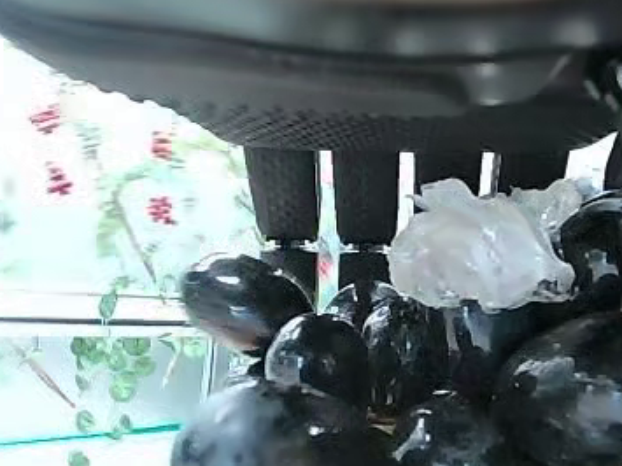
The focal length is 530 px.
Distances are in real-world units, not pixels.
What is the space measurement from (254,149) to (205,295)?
0.115 feet

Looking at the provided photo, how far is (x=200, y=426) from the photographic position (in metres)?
0.08

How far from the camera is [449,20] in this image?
0.06 m

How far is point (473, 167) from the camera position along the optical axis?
0.440 feet

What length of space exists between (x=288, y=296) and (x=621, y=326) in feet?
0.21

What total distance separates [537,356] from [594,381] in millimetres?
10

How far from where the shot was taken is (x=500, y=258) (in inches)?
3.57

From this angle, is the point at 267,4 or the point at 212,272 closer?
the point at 267,4

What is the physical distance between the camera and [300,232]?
0.14 m

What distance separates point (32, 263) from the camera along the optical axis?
23.35 inches

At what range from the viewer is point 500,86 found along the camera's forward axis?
2.40 inches

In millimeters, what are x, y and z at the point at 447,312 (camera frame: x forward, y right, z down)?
(92, 24, 14)

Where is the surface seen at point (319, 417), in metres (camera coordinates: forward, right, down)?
(0.076, 0.001, 0.027)

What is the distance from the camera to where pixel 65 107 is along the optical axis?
23.13 inches

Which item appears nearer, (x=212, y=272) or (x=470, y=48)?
(x=470, y=48)

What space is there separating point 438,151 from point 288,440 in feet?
0.16

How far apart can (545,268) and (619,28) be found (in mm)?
43

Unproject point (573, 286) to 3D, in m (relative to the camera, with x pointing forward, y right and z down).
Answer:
(0.085, 0.045, 0.009)

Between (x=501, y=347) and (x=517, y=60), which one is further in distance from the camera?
(x=501, y=347)

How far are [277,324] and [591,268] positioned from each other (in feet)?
0.20

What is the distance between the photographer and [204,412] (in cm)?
8.0
